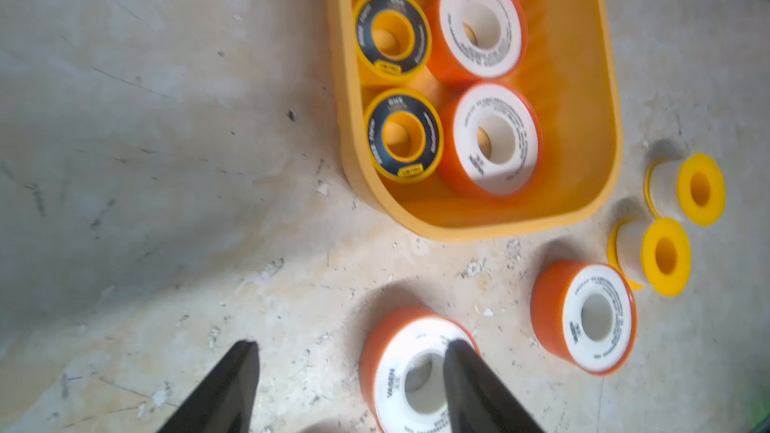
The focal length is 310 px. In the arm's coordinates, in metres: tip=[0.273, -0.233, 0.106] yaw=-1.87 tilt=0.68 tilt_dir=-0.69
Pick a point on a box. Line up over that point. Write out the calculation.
Box: at (565, 114)
Where the gripper would land: (310, 295)
Gap right in the picture: about 0.154 m
Gap up in the picture: about 0.104 m
Picture right, in the arm's axes = (cos(yaw), sin(yaw)) = (cos(-1.87), sin(-1.87)) = (-0.295, -0.956)
Picture up, in the arm's axes = (-sin(yaw), cos(yaw)) = (0.956, -0.295)
Move = gap right * picture right + gap up * picture up = 0.154 * (-0.295, -0.956) + 0.104 * (0.956, -0.295) = (0.054, -0.178) m
Goal = tip + move = (0.273, -0.233) + (0.054, -0.178) = (0.327, -0.411) m
Length of the move = sqrt(0.054^2 + (-0.178)^2) = 0.186 m
Lined up already (within 0.02 m)? 0.186 >= 0.02, so no
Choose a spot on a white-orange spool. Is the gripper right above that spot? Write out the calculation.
White-orange spool: at (399, 374)
Where the gripper would land: (310, 295)
Gap right in the picture: about 0.046 m
Gap up in the picture: about -0.038 m
Picture right, in the arm's axes = (cos(yaw), sin(yaw)) = (cos(-1.87), sin(-1.87)) = (-0.295, -0.956)
Picture up, in the arm's axes = (-sin(yaw), cos(yaw)) = (0.956, -0.295)
Move = gap right * picture right + gap up * picture up = 0.046 * (-0.295, -0.956) + (-0.038) * (0.956, -0.295) = (-0.050, -0.033) m
Goal = tip + move = (0.273, -0.233) + (-0.050, -0.033) = (0.223, -0.266) m
Length of the move = sqrt((-0.050)^2 + (-0.033)^2) = 0.060 m
Lined up (within 0.02 m)? 0.060 >= 0.02, so no
